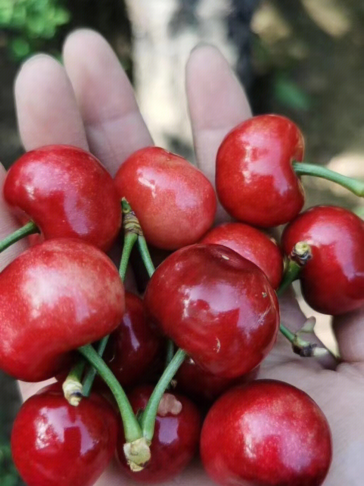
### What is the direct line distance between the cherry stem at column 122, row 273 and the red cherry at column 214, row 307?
24 millimeters.

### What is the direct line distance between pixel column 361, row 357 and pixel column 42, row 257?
79 millimeters.

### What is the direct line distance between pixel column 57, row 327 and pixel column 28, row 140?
68 millimeters.

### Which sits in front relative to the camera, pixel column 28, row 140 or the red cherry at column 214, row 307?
The red cherry at column 214, row 307.

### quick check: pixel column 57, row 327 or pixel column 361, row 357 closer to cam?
Pixel column 57, row 327.

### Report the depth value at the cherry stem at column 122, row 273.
190 millimeters.

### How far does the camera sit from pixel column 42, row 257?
173 millimeters.

